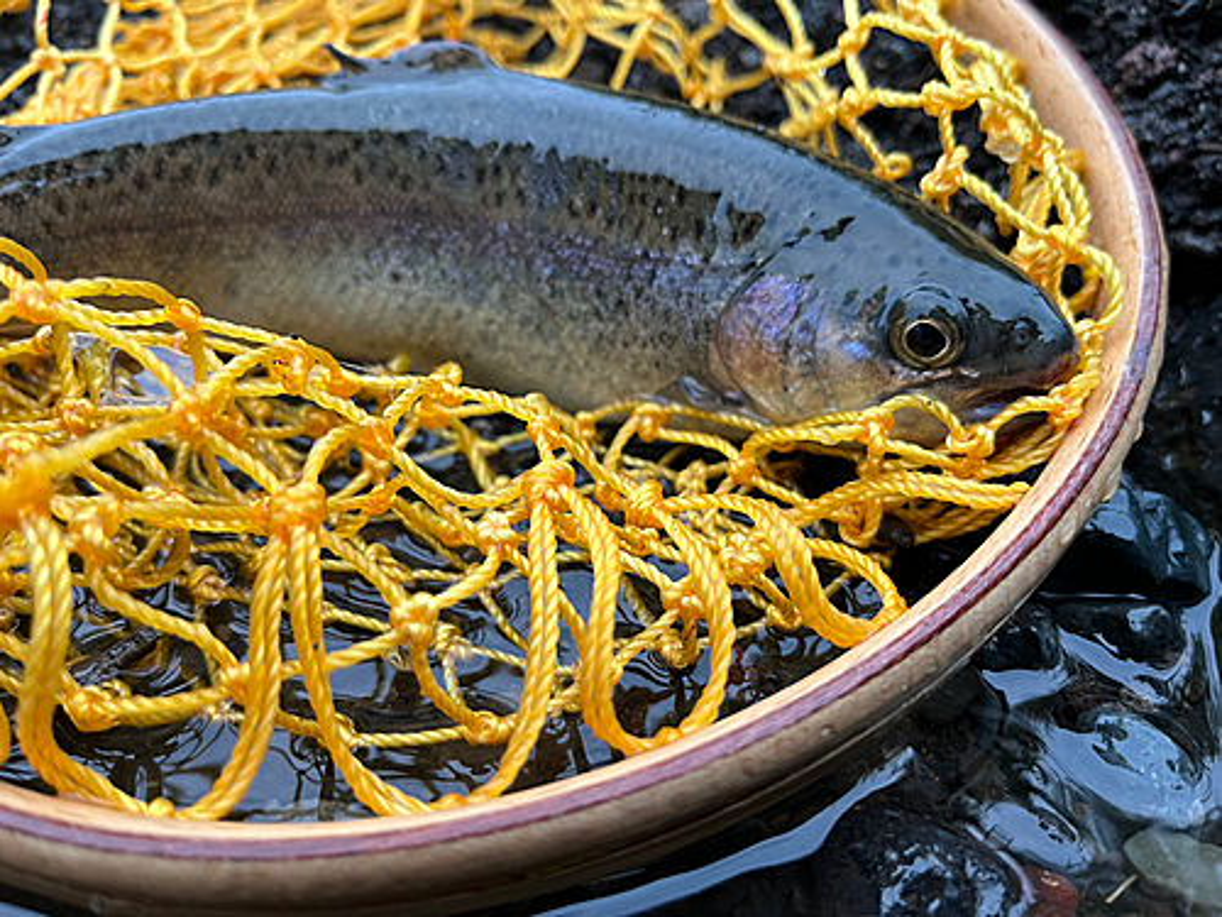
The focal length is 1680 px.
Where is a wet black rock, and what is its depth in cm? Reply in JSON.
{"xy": [1137, 551], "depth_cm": 33.9}
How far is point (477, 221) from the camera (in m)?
0.359
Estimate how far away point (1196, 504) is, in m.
0.360
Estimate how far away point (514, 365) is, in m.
0.369
